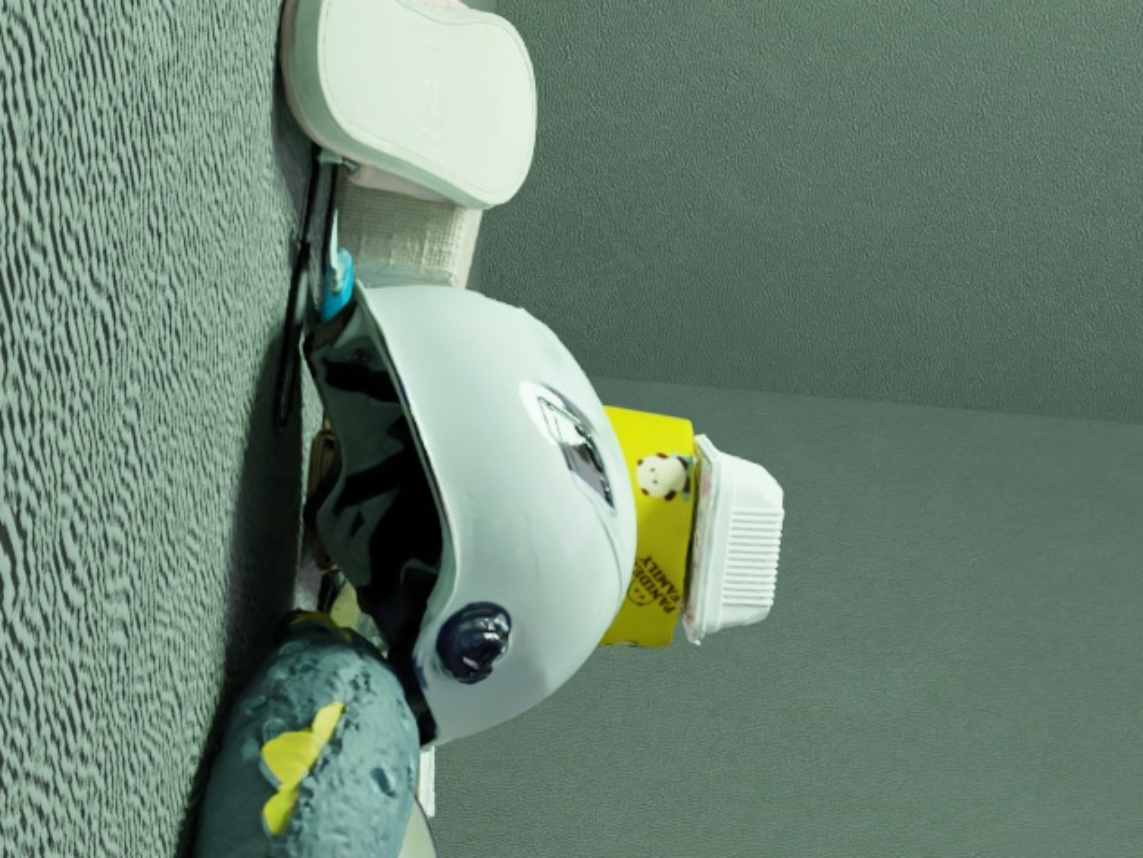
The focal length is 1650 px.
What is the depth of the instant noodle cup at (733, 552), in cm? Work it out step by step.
Opposite edges: (705, 435), (691, 641)
Actual size across the view ≈ 15.6 cm
Apparent size = √((705 − 691)² + (641 − 435)²) = 206 px
Depth = focal length × actual size ÷ apparent size = 1650 × 15.6 ÷ 206 = 125.0 cm
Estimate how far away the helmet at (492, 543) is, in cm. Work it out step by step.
Opposite edges: (444, 285), (444, 743)
Actual size across the view ≈ 23.8 cm
Apparent size = 743 − 285 = 458 px
Depth = focal length × actual size ÷ apparent size = 1650 × 23.8 ÷ 458 = 85.7 cm
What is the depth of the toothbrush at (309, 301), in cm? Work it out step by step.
Opposite edges: (332, 155), (283, 428)
Actual size across the view ≈ 14.2 cm
Apparent size = √((332 − 283)² + (428 − 155)²) = 277 px
Depth = focal length × actual size ÷ apparent size = 1650 × 14.2 ÷ 277 = 84.6 cm
